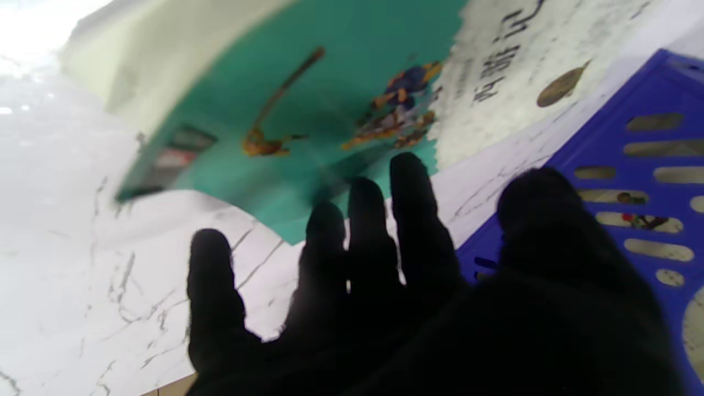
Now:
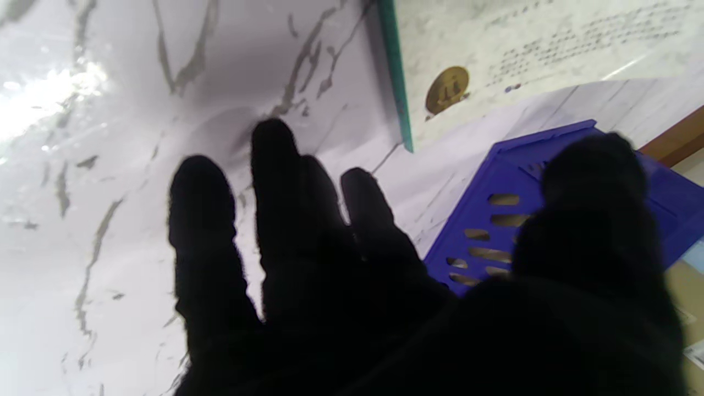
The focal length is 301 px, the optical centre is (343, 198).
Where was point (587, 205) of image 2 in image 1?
on the gripper
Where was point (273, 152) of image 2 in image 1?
moved
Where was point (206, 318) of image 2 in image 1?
on the gripper
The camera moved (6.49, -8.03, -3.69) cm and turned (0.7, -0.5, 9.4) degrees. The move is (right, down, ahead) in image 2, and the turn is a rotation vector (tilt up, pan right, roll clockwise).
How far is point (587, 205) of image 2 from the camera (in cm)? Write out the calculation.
Match in image 1: it moves with the camera, so can't triangulate
Depth by eye ≈ 6.1 cm
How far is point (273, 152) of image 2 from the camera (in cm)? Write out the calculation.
Match in image 1: it moved, so can't triangulate
Depth by eye ≈ 10.3 cm
